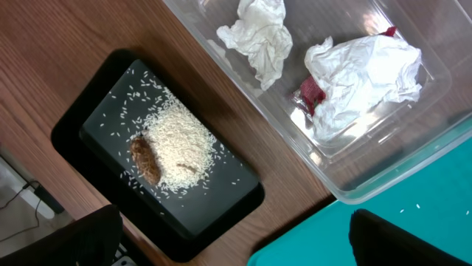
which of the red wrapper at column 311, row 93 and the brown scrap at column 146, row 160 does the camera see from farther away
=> the brown scrap
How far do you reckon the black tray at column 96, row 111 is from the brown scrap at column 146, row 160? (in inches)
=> 4 in
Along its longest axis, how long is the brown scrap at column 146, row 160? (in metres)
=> 0.07 m
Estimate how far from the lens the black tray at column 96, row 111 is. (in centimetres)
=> 35 cm
